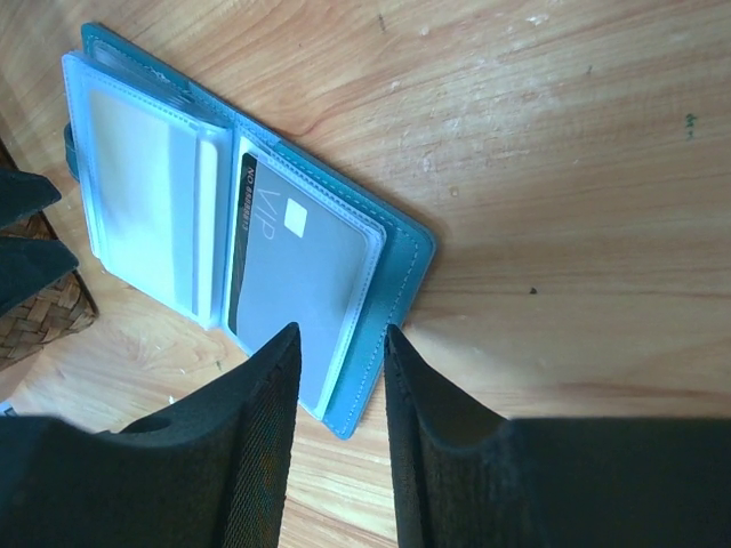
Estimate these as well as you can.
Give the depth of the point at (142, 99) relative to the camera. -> About 15.9 cm
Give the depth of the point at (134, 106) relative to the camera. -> About 16.1 cm
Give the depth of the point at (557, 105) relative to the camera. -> About 10.2 cm
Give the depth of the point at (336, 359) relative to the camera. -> About 16.9 cm
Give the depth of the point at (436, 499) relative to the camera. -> About 5.4 cm
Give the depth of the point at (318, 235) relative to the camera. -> About 14.9 cm
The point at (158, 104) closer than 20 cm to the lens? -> Yes
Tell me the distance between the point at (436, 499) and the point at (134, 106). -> About 15.9 cm
